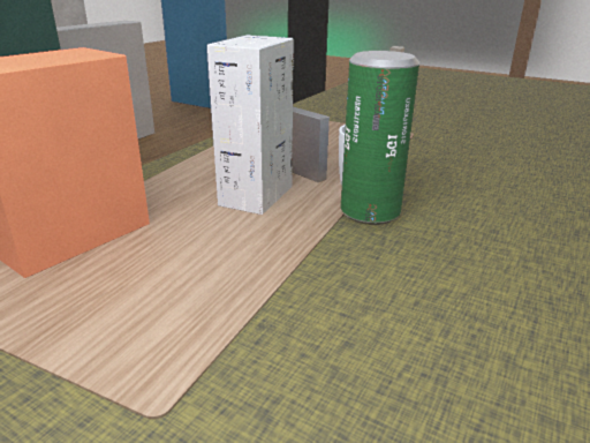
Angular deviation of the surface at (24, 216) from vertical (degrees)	0
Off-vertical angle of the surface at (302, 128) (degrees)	0
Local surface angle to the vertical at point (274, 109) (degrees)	0
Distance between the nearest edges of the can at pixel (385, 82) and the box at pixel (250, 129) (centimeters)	5.9
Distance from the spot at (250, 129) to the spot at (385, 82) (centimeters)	11.3
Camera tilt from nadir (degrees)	63
